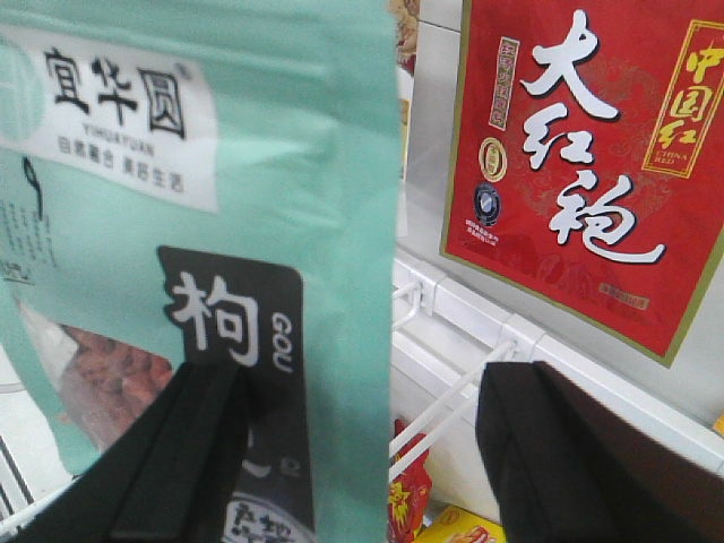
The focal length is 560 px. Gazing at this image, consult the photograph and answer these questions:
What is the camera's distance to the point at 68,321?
0.14 m

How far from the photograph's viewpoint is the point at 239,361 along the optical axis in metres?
0.12

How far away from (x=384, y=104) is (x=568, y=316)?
35.0 centimetres

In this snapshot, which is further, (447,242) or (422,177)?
(422,177)

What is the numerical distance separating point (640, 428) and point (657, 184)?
0.577 feet

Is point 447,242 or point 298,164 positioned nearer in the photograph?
point 298,164

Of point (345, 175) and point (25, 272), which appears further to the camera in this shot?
point (25, 272)

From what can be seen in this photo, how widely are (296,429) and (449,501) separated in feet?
1.83

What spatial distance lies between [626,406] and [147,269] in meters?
0.34

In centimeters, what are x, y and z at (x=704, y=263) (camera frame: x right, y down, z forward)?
(16.0, 0.4, 26.1)

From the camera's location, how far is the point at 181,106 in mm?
89

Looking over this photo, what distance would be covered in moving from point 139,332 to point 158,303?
0.044 feet

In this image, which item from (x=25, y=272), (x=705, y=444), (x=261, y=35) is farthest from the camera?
(x=705, y=444)

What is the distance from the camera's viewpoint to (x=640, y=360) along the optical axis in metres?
0.36

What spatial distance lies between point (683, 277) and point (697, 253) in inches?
0.58

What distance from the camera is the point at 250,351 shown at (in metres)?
0.11

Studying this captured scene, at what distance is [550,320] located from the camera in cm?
40.2

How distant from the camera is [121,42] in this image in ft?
0.28

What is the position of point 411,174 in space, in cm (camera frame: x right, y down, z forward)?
(4.1, -6.4, 44.6)

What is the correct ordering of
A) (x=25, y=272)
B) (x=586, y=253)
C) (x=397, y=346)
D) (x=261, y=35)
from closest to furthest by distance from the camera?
(x=261, y=35), (x=25, y=272), (x=586, y=253), (x=397, y=346)

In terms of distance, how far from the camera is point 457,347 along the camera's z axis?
0.49 meters

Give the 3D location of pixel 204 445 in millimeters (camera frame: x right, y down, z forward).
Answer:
(-24, 29, 85)

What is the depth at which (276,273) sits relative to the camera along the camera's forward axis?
0.326 ft
